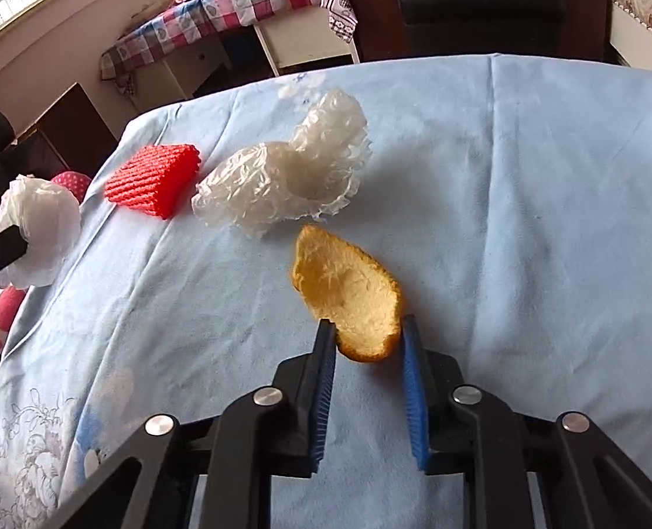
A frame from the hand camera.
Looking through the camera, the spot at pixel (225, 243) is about 20.5cm away.
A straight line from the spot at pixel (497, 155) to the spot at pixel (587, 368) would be 11.9cm long.
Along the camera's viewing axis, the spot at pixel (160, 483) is 5.6cm out.
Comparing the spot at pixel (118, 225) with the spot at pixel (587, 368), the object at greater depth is the spot at pixel (118, 225).
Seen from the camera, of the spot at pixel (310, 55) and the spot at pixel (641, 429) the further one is the spot at pixel (310, 55).
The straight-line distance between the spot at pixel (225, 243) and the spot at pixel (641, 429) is 21.9cm.
